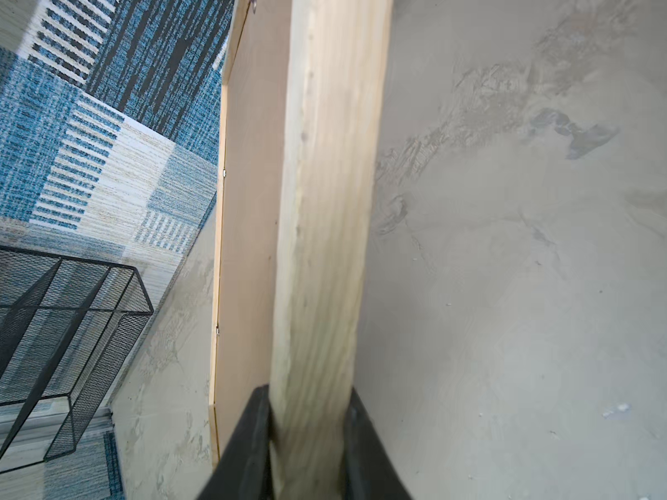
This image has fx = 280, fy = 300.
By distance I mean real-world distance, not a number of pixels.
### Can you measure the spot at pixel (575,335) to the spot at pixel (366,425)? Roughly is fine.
Around 24 centimeters, point to point.

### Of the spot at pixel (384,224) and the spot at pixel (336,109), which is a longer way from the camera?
My answer is the spot at pixel (384,224).

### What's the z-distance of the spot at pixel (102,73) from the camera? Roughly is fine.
38 centimeters.

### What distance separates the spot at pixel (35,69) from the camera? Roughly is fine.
I'd say 33 centimeters.

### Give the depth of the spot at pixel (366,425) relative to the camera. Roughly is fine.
The depth is 8 centimeters.

